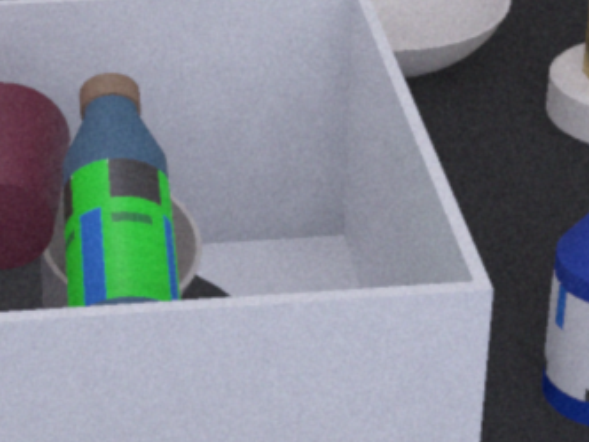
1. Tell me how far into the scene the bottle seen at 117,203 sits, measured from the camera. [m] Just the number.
0.782
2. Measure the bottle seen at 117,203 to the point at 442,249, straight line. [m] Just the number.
0.147
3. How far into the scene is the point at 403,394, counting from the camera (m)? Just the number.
0.753
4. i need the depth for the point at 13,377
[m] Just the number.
0.719
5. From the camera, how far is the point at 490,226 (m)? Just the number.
1.079
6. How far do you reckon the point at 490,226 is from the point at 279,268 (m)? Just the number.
0.140
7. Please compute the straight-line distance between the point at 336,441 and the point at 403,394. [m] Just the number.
0.036
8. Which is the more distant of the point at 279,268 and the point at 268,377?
point at 279,268
